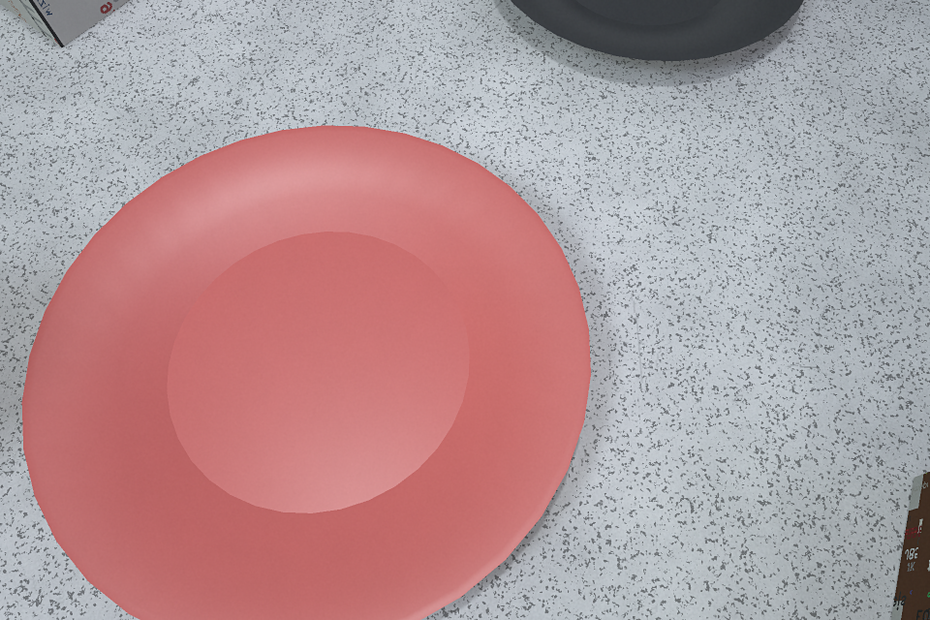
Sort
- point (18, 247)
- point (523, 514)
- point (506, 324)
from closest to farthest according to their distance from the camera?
1. point (523, 514)
2. point (506, 324)
3. point (18, 247)

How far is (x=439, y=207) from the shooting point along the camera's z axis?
270mm

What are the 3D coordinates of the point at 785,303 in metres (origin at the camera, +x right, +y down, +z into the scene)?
(0.124, -0.002, 0.264)

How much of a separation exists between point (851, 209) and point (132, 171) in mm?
306

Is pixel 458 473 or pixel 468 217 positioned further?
pixel 468 217

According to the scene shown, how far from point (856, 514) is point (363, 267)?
19.6 cm

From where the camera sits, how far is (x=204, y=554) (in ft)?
0.700

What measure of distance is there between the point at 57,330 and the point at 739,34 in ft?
1.011

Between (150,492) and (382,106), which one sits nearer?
(150,492)

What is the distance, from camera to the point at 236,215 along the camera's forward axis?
27.2 cm

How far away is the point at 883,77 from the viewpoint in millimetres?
315

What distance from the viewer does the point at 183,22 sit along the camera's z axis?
1.098 feet

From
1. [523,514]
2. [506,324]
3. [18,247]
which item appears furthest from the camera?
[18,247]

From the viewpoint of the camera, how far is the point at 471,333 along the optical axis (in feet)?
0.834

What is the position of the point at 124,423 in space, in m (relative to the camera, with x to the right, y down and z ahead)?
(-0.118, 0.039, 0.235)

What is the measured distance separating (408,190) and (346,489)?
0.119 metres

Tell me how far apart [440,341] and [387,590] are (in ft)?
0.292

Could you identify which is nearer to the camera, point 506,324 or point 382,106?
point 506,324

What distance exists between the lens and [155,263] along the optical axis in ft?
0.855

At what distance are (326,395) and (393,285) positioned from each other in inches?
1.97

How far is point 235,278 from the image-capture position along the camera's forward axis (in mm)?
266

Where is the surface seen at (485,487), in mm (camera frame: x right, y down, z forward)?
(7, 58, 221)

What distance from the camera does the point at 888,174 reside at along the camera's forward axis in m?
0.290
